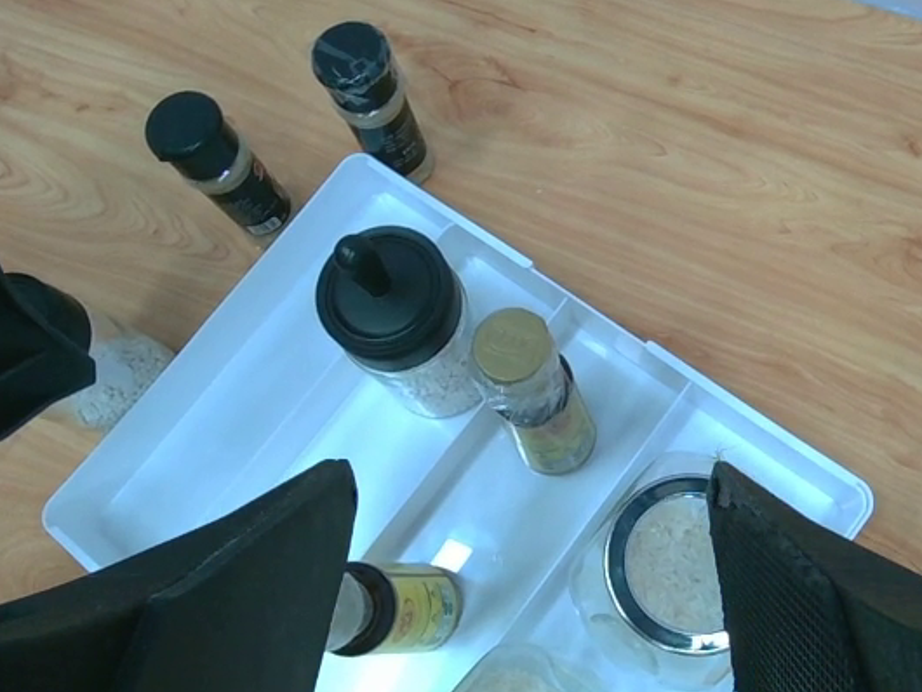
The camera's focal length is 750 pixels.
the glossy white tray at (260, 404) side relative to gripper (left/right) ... Left
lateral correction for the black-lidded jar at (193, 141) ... Left
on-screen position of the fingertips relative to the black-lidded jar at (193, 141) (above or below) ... Below
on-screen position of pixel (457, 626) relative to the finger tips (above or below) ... Below
